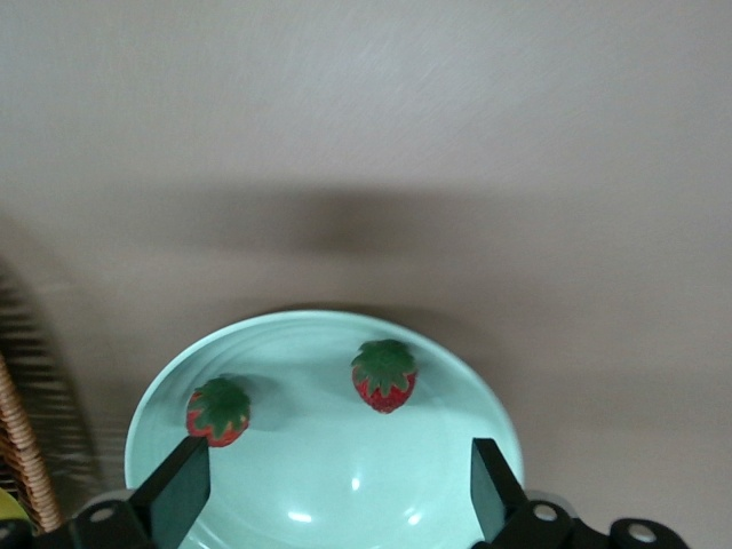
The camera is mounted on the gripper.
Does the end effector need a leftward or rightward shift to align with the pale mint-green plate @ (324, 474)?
Left, as far as I can tell.

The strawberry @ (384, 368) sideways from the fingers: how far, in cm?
1.7 centimeters right, roughly.

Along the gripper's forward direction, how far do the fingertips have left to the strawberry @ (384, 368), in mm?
Still 43 millimeters.

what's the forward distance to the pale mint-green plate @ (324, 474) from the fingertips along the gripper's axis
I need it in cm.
It's 7.7 centimeters.

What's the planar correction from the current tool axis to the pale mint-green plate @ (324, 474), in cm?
It's 1.5 centimeters left and 5.3 centimeters down.

